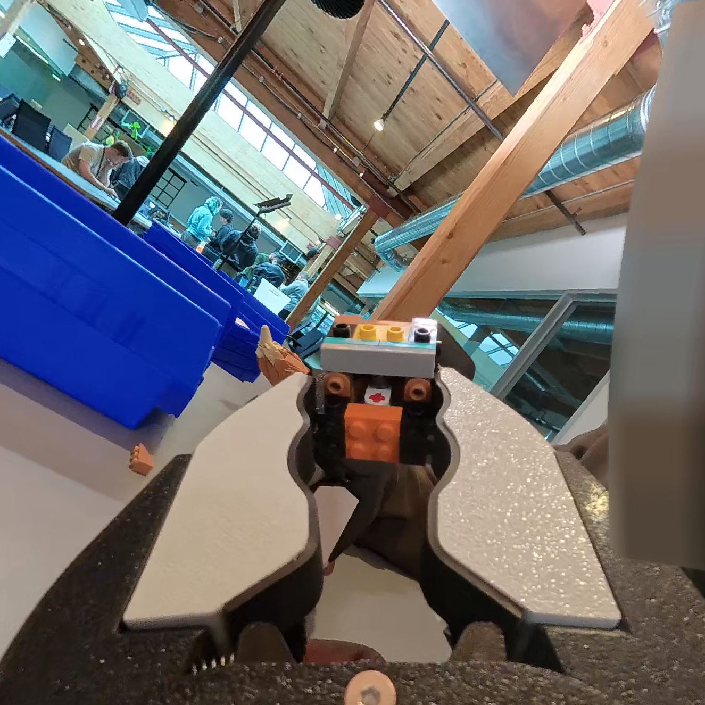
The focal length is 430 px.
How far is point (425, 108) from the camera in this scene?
15.150 ft

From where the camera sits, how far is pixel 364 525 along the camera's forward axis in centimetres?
23.8

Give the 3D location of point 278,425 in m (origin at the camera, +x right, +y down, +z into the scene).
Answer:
(-0.017, 0.018, 0.101)

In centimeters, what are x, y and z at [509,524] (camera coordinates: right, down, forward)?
(2.8, 3.1, 7.1)

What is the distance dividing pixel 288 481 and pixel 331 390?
41mm

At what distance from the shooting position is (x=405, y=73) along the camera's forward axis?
14.491 ft

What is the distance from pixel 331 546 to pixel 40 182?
1.468 ft

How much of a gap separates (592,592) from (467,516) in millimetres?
22

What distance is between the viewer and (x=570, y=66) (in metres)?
1.973

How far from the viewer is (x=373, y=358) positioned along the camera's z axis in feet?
0.395

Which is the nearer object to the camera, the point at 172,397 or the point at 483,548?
the point at 483,548

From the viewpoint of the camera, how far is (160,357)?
30.4 centimetres

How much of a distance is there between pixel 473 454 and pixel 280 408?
4.9cm

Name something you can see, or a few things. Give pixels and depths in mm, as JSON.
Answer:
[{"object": "partly built lego model", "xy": [374, 430], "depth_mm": 118}]

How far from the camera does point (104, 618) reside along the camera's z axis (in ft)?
0.195

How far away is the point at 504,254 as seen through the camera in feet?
15.686

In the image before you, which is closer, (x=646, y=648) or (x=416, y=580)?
(x=646, y=648)

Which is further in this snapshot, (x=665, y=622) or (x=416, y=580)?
(x=416, y=580)
